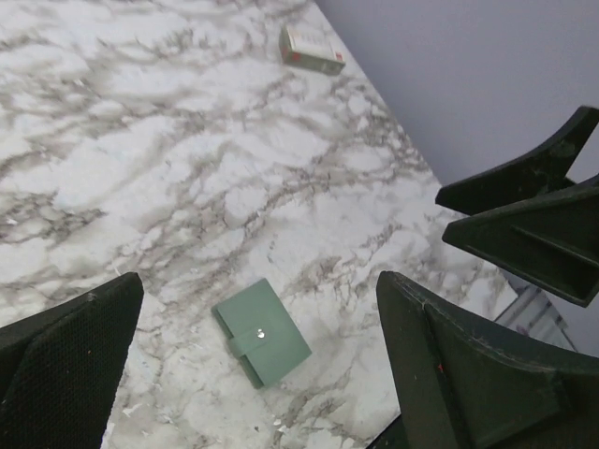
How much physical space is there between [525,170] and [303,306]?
0.973 ft

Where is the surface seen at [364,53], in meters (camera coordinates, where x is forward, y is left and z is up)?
(0.817, -0.128, 0.340)

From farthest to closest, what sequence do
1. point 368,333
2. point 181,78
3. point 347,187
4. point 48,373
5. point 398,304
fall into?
point 347,187
point 181,78
point 368,333
point 398,304
point 48,373

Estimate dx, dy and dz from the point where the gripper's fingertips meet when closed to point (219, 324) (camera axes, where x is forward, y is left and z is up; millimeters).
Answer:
(302, 75, -92)

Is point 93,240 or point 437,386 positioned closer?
point 437,386

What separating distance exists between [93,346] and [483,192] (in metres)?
0.296

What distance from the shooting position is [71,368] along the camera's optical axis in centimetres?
9.4

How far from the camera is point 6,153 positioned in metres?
0.420

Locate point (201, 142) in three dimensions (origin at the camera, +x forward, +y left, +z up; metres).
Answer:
(0.546, 0.133, 0.111)

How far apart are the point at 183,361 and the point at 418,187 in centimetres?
49.3

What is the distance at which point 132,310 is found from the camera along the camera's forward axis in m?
0.136

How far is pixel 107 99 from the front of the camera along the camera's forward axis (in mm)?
506

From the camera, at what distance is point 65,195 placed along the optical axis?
431mm

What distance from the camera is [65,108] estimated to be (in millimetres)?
474

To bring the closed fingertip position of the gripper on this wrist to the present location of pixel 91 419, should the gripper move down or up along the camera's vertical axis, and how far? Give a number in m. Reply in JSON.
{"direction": "down", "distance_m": 0.032}

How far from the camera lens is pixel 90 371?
104mm

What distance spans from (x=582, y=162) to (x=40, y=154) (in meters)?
0.724

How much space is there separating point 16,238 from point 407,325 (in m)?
0.417

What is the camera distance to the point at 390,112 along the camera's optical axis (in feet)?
2.562

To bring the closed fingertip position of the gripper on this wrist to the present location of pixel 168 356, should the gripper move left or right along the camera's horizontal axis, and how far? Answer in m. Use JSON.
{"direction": "left", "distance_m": 0.120}

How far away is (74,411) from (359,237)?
53.0 cm

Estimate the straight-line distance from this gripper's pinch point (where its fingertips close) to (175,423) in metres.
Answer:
0.315

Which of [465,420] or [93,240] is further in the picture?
[93,240]

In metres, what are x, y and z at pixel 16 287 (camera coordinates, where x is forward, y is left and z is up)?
(0.372, 0.272, -0.061)

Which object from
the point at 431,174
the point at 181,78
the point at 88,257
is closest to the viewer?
the point at 88,257

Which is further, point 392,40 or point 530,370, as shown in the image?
point 392,40

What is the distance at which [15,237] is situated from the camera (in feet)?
1.279
